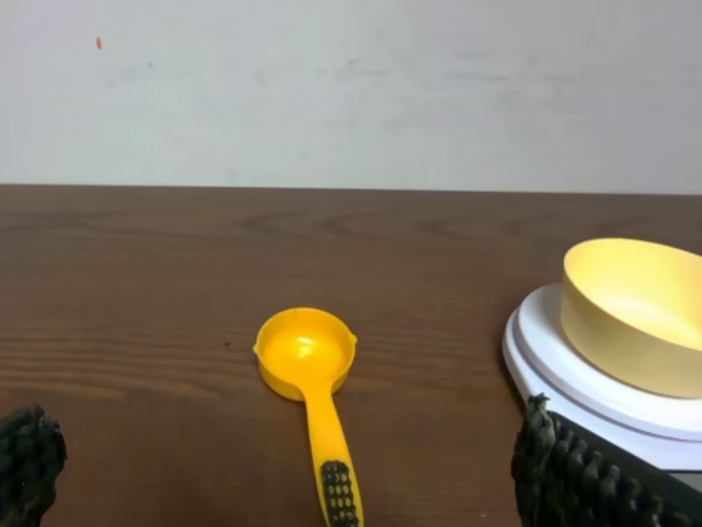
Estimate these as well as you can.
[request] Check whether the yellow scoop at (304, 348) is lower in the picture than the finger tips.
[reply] No.
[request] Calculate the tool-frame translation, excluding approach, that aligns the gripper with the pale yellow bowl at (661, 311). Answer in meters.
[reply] The alignment correction needed for the pale yellow bowl at (661, 311) in gripper coordinates is 0.253 m to the right and 0.099 m down.
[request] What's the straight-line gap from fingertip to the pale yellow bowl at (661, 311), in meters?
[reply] About 0.344 m.
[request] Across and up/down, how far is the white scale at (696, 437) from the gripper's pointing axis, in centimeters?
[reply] Aligning the claw with the white scale at (696, 437) in the end effector's frame takes 22.1 cm to the right and 12.5 cm down.
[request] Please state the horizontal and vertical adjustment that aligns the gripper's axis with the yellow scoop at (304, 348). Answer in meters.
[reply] The sideways and vertical offset from the gripper's axis to the yellow scoop at (304, 348) is 0.009 m to the right and 0.134 m down.
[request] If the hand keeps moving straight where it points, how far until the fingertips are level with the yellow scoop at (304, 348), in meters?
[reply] Still 0.218 m.
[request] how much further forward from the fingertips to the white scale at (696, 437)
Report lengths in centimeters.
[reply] 12.3 cm more.
